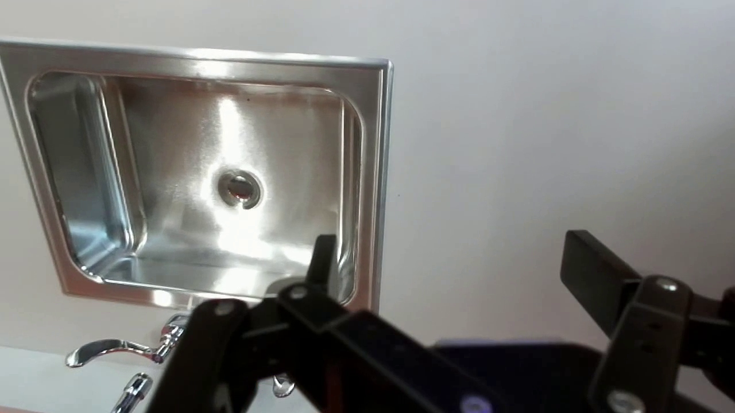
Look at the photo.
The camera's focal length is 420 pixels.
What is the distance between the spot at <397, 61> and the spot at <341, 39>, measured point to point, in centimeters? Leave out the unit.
6.3

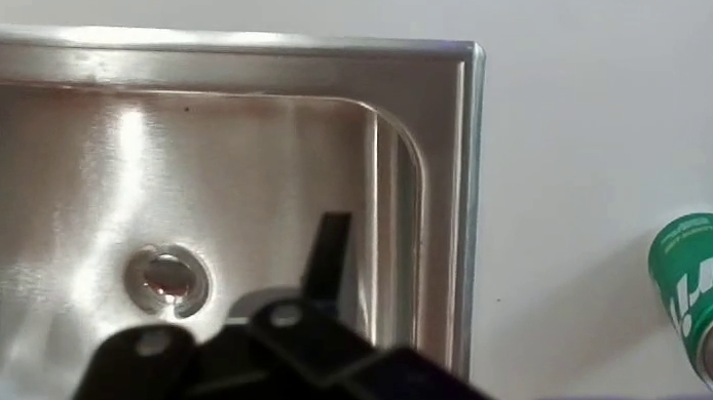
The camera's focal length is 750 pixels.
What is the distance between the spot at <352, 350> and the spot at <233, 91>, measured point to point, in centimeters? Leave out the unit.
33.9

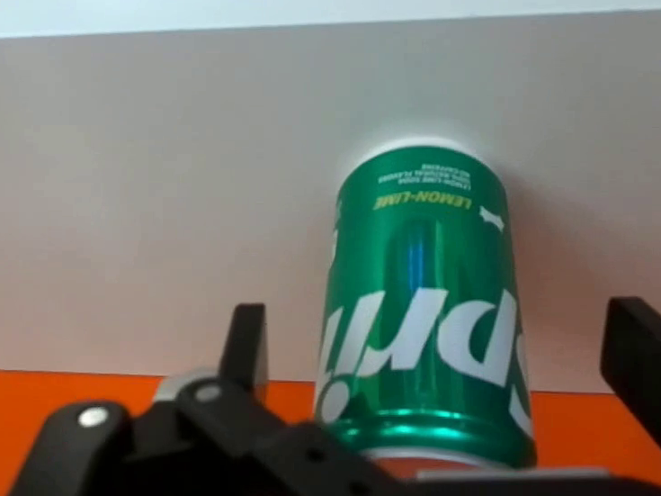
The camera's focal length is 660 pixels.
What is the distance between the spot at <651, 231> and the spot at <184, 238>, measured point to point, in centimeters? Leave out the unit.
17.3

